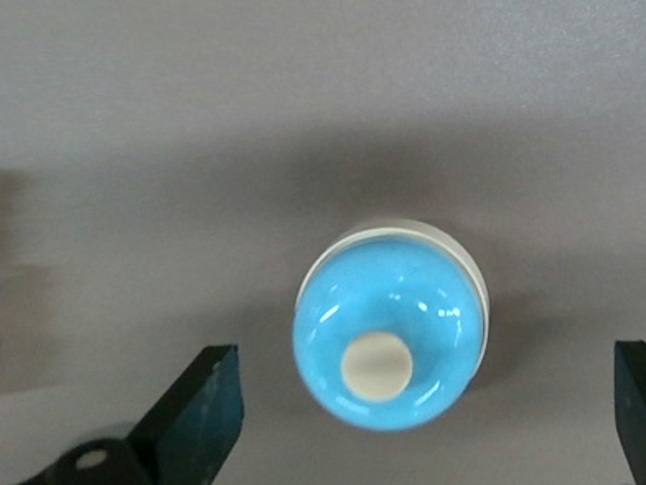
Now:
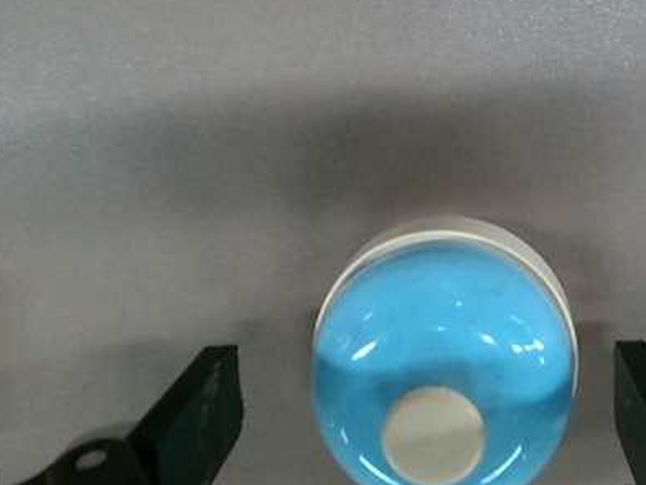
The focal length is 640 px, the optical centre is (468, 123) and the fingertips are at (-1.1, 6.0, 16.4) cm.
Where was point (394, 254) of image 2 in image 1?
[353, 245]
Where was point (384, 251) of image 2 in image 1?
[347, 243]
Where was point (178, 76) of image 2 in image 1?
[196, 116]
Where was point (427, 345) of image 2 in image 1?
[376, 307]
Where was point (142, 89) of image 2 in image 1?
[169, 126]
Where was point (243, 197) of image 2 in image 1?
[243, 205]
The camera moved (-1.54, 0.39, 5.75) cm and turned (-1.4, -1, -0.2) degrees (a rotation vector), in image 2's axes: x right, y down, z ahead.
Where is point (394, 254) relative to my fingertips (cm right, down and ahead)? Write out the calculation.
Match in image 1: (353, 245)
Lens distortion: small
Without the rotation = (353, 245) rotated by (1.4, 1, 0.2) degrees = (365, 228)
Parallax in x = 365 - 394 = -29 px
Pixels from centre = 365 - 468 = -103 px
Depth = (focal length * move right - pixels from centre * move ahead) / parallax = (640 * (-1.54) - (-103) * 5.75) / (-29) = (-985.6 - (-592.25)) / (-29) = -393.35 / (-29) = 13.6 cm
Right of the camera = (x - centre x) * depth / focal length = (394 - 468) * 13.6 / 640 = -1.6 cm
Down from the camera = (y - centre y) * depth / focal length = (254 - 123) * 13.6 / 640 = 2.8 cm
Offset = (right, down, depth) - fingertips = (-1.6, 2.8, 13.6) - (-1.1, 6.0, 16.4) = (-0.5, -3.2, -2.8) cm
Between the fingers? no
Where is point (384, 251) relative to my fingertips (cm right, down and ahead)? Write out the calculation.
Match in image 1: (347, 243)
Lens distortion: small
Without the rotation = (347, 243) rotated by (1.4, 1, 0.2) degrees = (359, 226)
Parallax in x = 359 - 384 = -25 px
Pixels from centre = 359 - 468 = -109 px
Depth = (focal length * move right - pixels from centre * move ahead) / parallax = (640 * (-1.54) - (-109) * 5.75) / (-25) = (-985.6 - (-626.75)) / (-25) = -358.85 / (-25) = 14.4 cm
Right of the camera = (x - centre x) * depth / focal length = (384 - 468) * 14.4 / 640 = -1.9 cm
Down from the camera = (y - centre y) * depth / focal length = (251 - 123) * 14.4 / 640 = 2.9 cm
Offset = (right, down, depth) - fingertips = (-1.9, 2.9, 14.4) - (-1.1, 6.0, 16.4) = (-0.8, -3.1, -2.0) cm
Between the fingers? no
